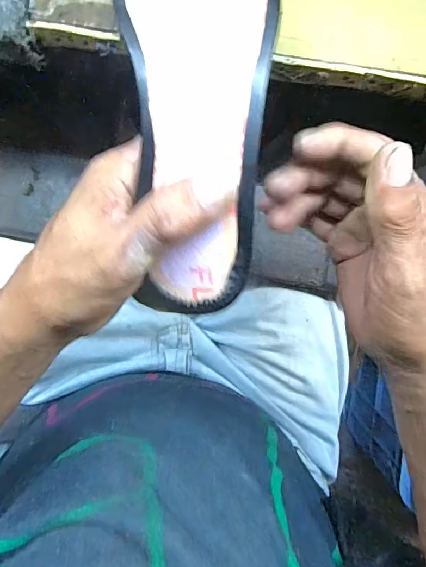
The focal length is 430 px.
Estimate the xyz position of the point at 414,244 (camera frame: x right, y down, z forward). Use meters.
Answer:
(0.097, -0.021, 0.210)

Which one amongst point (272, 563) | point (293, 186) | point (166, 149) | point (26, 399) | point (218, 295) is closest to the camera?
point (166, 149)

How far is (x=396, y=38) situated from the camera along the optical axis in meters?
0.261

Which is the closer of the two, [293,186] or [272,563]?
[293,186]

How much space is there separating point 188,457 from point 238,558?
6.5cm

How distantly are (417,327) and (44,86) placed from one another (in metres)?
0.358

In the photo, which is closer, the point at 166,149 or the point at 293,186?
the point at 166,149

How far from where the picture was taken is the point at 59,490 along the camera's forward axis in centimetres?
30.0

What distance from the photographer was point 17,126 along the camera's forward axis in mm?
380

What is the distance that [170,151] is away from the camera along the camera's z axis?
7.77 inches

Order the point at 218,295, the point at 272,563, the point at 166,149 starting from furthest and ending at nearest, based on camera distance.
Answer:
the point at 272,563 > the point at 218,295 > the point at 166,149

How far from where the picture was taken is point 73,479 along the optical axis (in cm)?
30.4

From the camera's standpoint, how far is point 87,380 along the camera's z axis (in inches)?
16.88

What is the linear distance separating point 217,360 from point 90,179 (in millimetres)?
289

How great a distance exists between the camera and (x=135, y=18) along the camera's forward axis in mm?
192

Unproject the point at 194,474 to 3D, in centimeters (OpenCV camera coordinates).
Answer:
(-1.4, 12.6, 31.5)

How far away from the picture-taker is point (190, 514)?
0.973 ft

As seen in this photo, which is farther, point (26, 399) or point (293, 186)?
point (26, 399)

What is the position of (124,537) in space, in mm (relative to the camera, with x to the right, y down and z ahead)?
(-54, 149, 283)

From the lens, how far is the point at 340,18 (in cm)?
25.8

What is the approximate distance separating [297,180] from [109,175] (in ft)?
0.351

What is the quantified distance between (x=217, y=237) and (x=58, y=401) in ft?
0.975

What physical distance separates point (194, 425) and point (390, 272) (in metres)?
0.204
